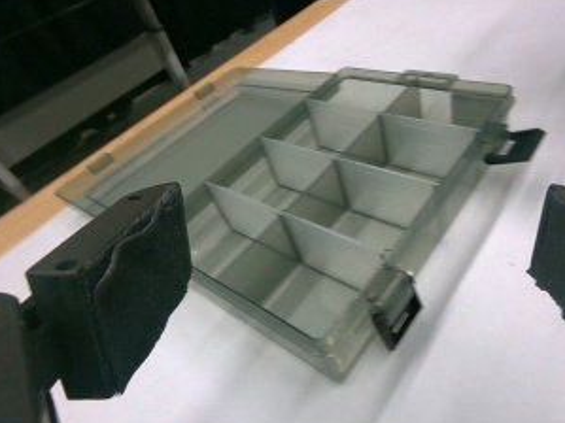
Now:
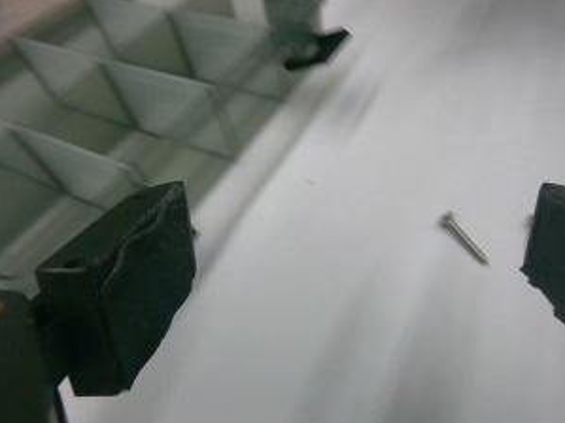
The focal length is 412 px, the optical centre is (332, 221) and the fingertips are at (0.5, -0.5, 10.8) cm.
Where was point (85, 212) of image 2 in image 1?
[314, 279]
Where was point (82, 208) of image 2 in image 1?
[311, 275]
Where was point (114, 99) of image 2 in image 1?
[338, 187]
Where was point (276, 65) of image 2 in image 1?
[477, 160]
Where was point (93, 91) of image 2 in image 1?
[326, 182]
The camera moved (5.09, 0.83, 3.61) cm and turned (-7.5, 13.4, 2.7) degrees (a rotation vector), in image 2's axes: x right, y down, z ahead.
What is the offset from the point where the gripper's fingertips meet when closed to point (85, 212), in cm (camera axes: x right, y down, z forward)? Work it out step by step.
In image 1: (314, 279)
Lens distortion: small
Without the rotation = (314, 279) rotated by (7.5, -13.4, -2.7) degrees = (217, 229)
Disparity in x = 217 - 85 = 132 px
Pixels from centre = 217 - 332 = -115 px
Depth = (focal length · move right - pixels from centre · move ahead) / disparity = (412 · 5.09 - (-115) · 3.61) / 132 = (2097.08 - (-415.15)) / 132 = 2512.23 / 132 = 19.0 cm
Right of the camera = (x - centre x) · depth / focal length = (85 - 332) · 19.0 / 412 = -11.4 cm
Down from the camera = (y - centre y) · depth / focal length = (212 - 221) · 19.0 / 412 = -0.4 cm
From the fingertips = (right, down, depth) - fingertips = (-11.4, -0.4, 19.0) - (0.5, -0.5, 10.8) = (-11.9, 0.1, 8.2) cm
Between the fingers? no
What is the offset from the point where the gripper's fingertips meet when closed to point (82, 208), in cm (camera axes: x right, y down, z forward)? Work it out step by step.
In image 1: (311, 275)
Lens distortion: small
Without the rotation = (311, 275) rotated by (7.5, -13.4, -2.7) degrees = (213, 225)
Disparity in x = 213 - 82 = 131 px
Pixels from centre = 213 - 332 = -119 px
Depth = (focal length · move right - pixels from centre · move ahead) / disparity = (412 · 5.09 - (-119) · 3.61) / 131 = (2097.08 - (-429.59)) / 131 = 2526.67 / 131 = 19.3 cm
Right of the camera = (x - centre x) · depth / focal length = (82 - 332) · 19.3 / 412 = -11.7 cm
Down from the camera = (y - centre y) · depth / focal length = (208 - 221) · 19.3 / 412 = -0.6 cm
From the fingertips = (right, down, depth) - fingertips = (-11.7, -0.6, 19.3) - (0.5, -0.5, 10.8) = (-12.2, -0.1, 8.5) cm
Between the fingers? no
